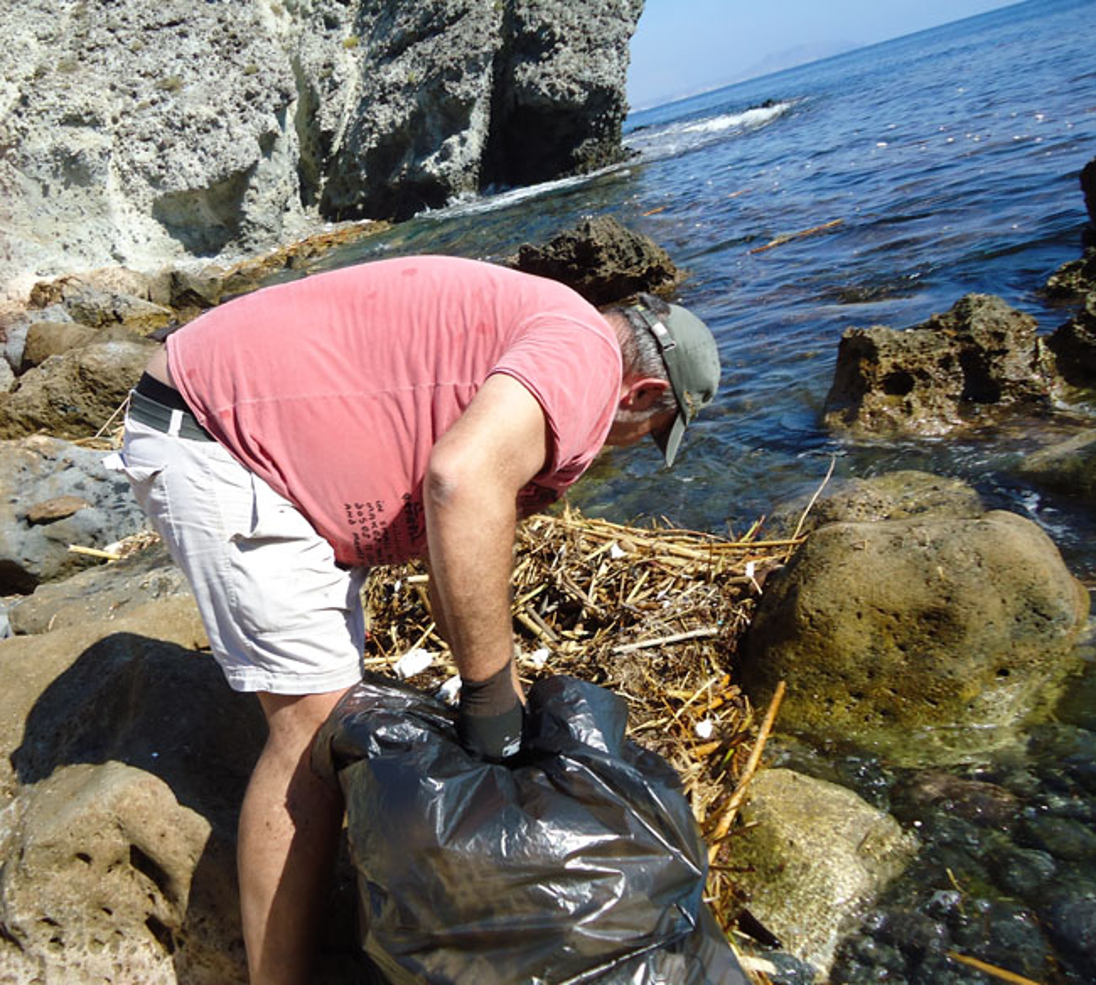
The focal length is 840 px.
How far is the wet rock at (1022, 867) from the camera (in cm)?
245.5
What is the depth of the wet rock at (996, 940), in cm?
227.9
